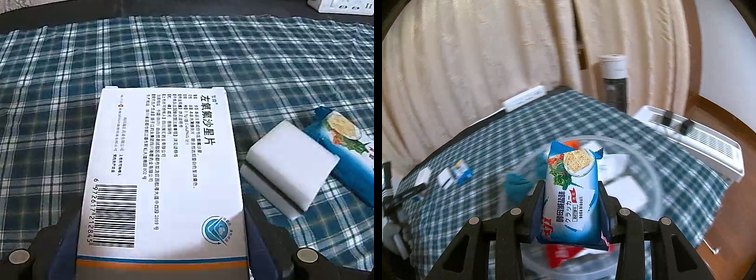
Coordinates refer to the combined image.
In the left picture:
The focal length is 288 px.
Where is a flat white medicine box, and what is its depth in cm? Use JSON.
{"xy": [164, 170], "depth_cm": 11.5}
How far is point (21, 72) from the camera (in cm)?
25.6
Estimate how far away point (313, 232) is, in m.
0.159
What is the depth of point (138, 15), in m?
0.338
